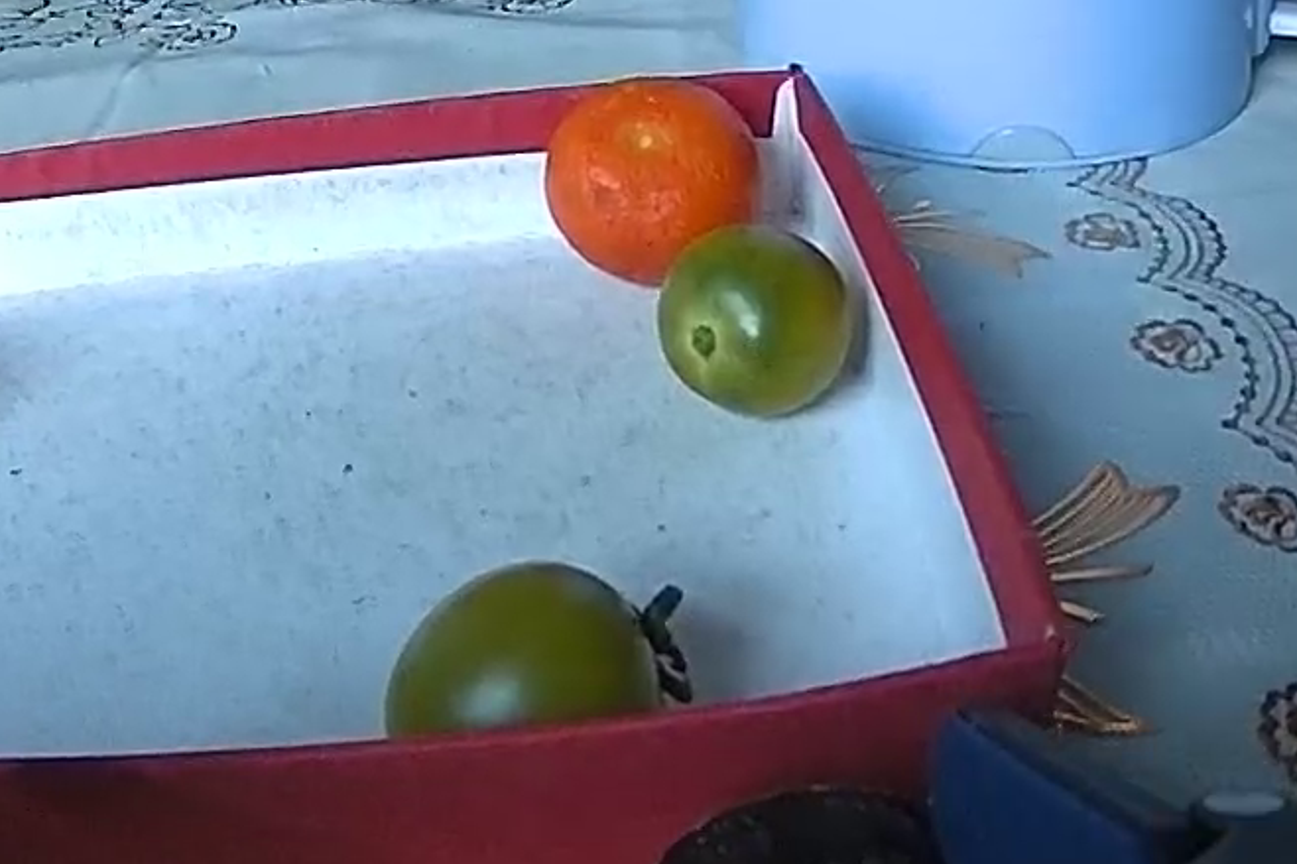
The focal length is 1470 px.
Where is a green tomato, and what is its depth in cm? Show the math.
Position in the image: (752, 317)
Endpoints: (682, 257), (836, 389)
Size in pixels = sqrt((836 - 682)^2 + (389 - 257)^2) = 203 px
True size ≈ 3.5 cm
Depth = focal length * true size / size in pixels = 1470 * 3.5 / 203 = 25.3 cm
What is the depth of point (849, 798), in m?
0.15
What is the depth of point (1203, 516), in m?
0.21
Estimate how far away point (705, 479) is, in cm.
24.4
